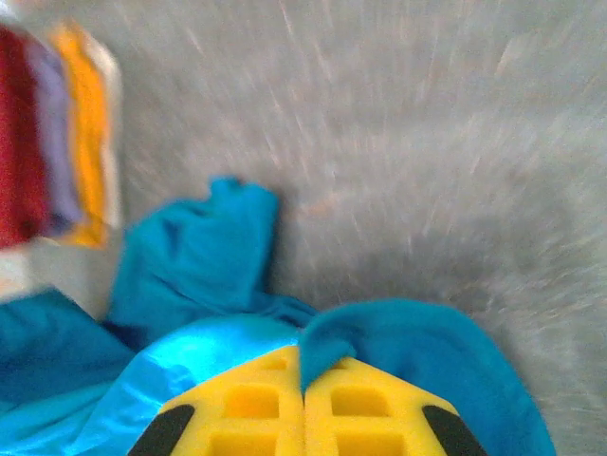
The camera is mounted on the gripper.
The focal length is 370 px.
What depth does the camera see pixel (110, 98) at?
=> 15.4 in
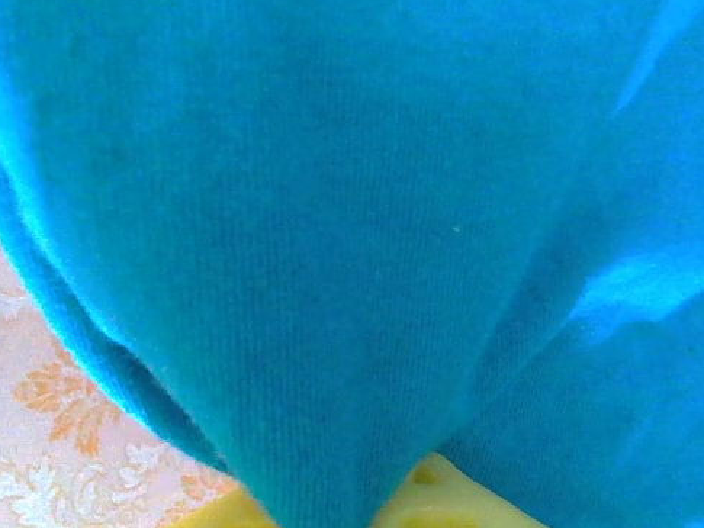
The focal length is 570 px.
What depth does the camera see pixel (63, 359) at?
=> 8.9 in
